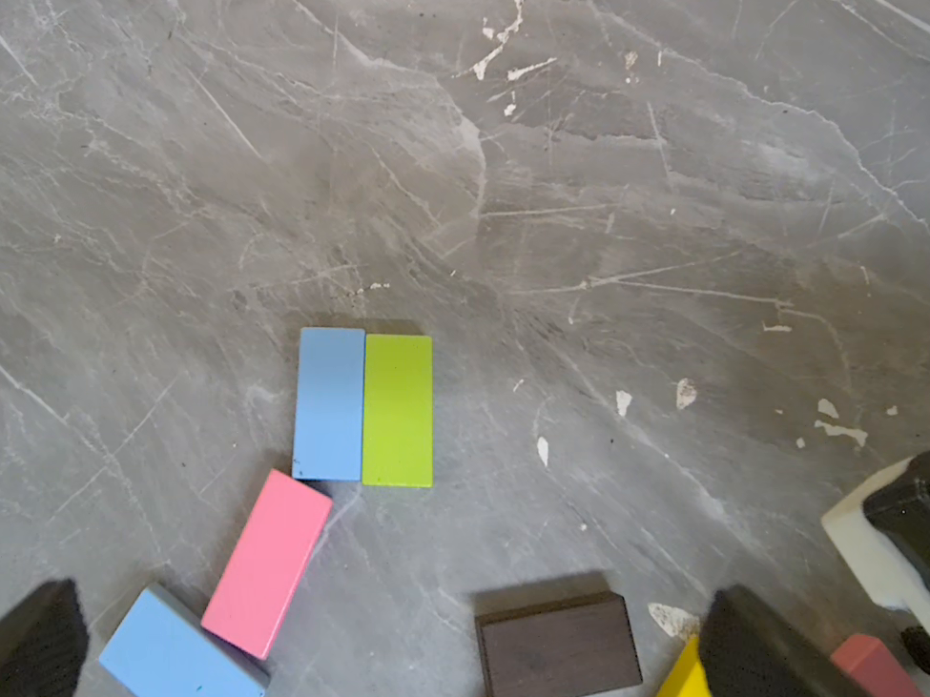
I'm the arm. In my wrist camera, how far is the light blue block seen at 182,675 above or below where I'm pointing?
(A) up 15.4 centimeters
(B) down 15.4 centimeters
(B) down 15.4 centimeters
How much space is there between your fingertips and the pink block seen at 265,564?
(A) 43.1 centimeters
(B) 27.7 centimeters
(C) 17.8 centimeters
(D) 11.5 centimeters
(C) 17.8 centimeters
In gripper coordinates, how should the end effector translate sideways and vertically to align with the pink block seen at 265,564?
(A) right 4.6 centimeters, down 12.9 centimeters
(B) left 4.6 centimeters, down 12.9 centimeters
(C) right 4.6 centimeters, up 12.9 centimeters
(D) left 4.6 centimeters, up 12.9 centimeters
(B) left 4.6 centimeters, down 12.9 centimeters
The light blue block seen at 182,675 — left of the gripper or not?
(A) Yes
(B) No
(A) Yes
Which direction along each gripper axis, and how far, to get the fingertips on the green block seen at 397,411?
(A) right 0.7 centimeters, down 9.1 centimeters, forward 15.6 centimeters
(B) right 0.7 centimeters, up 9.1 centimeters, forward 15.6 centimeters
(A) right 0.7 centimeters, down 9.1 centimeters, forward 15.6 centimeters
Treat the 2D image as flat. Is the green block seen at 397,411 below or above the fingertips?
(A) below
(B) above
(B) above
